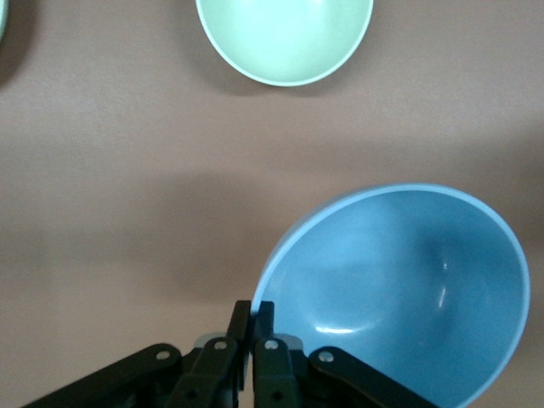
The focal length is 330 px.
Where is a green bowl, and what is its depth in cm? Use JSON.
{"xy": [282, 42], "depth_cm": 29.9}
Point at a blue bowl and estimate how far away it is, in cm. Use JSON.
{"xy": [405, 276], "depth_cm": 19.8}
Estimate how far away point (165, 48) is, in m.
0.298
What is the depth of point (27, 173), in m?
0.309
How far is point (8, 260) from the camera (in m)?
0.325
